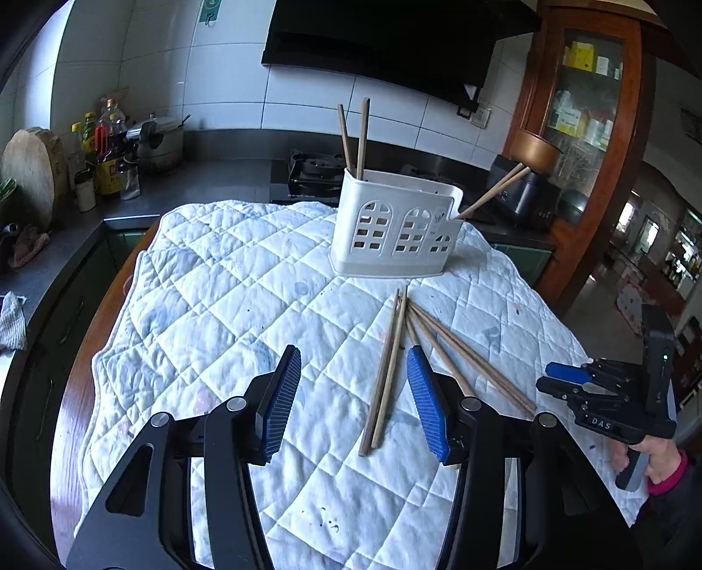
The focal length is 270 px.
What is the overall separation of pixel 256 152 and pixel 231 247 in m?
0.695

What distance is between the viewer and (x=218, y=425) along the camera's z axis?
0.063 m

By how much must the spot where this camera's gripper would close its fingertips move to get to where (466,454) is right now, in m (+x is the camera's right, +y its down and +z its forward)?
(0.032, 0.013, -0.070)

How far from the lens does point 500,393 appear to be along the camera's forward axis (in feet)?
0.887

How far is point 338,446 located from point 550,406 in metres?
0.278

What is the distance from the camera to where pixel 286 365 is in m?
0.099

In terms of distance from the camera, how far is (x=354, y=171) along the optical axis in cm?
34.1

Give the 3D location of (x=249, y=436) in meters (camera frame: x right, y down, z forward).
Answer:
(-0.030, 0.045, 0.066)

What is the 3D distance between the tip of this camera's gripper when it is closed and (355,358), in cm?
15.5

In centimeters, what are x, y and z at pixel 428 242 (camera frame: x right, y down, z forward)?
(11.0, -6.1, 39.0)

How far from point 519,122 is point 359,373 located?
1446 mm

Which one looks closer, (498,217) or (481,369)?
(481,369)

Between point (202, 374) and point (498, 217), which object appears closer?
point (202, 374)

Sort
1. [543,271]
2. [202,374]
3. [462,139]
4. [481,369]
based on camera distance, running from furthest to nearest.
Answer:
[462,139], [543,271], [481,369], [202,374]

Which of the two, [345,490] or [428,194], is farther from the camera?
[428,194]

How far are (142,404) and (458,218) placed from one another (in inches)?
18.22

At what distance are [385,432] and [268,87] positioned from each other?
3.536 feet

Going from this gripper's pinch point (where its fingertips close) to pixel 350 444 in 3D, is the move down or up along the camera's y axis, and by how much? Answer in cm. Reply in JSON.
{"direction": "down", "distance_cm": 10.2}

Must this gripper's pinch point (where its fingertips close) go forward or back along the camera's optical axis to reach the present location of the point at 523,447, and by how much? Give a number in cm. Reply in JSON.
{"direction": "back", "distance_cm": 7.1}

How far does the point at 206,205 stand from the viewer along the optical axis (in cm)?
48.6

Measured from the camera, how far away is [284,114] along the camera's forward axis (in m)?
0.858

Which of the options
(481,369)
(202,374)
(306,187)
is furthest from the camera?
(306,187)

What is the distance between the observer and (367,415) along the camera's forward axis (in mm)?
228

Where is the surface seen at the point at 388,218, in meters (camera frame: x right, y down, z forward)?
(0.045, -0.085, 0.346)

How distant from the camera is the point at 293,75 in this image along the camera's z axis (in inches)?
30.07

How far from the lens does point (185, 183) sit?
2.080ft

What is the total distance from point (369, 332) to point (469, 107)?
3.715ft
